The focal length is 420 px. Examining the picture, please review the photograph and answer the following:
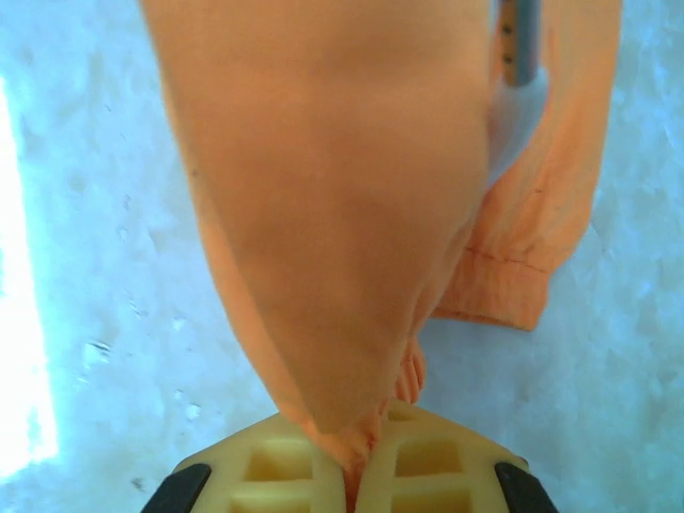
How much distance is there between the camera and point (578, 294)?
309 millimetres

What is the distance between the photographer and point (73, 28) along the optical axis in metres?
0.212

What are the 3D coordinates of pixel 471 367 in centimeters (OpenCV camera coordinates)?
(8.6, 7.0, 27.8)

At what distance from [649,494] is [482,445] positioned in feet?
1.200

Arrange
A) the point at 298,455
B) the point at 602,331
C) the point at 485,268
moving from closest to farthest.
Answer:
the point at 298,455 → the point at 485,268 → the point at 602,331

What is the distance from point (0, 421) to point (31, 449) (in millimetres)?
19

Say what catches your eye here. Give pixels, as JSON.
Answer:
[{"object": "orange cloth", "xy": [342, 214]}]

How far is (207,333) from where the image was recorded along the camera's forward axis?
0.744 feet

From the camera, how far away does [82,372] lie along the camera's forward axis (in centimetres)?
20.7

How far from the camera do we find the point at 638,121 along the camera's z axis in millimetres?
335

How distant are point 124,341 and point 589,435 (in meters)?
0.321

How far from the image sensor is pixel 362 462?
0.066m

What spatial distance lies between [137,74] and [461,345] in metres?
0.248

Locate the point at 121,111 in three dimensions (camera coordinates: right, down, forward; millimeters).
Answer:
(-115, -78, 217)

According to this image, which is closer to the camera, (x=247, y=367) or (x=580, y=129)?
(x=247, y=367)

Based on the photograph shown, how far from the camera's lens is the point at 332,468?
0.065 metres

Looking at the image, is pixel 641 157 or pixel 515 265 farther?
pixel 641 157

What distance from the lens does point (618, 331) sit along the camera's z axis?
32.0 cm
